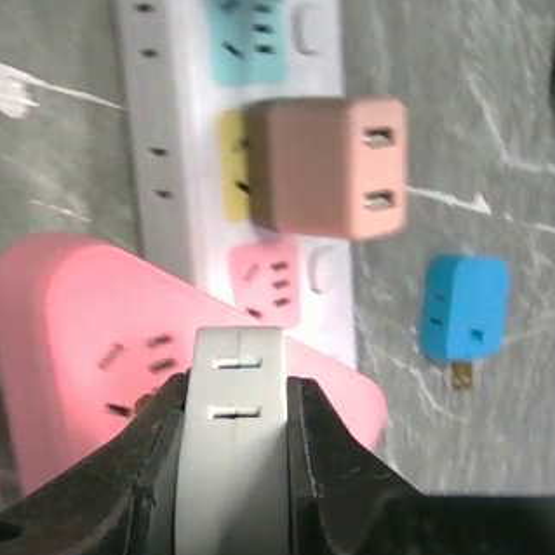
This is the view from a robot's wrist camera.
Question: Give your best guess for how wide the brown USB adapter is. I need it in centimeters.
Answer: 4.8

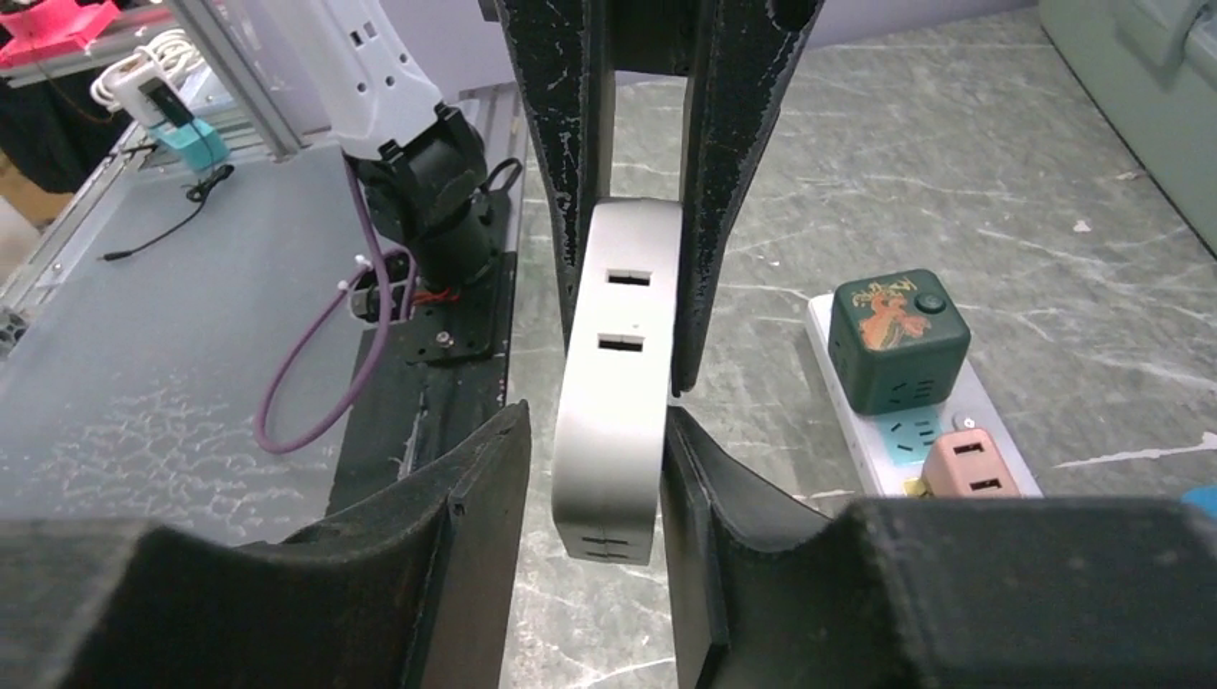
Question: Give your best guess for how wide the dark green cube is. I need it in centimeters.
Answer: 7.4

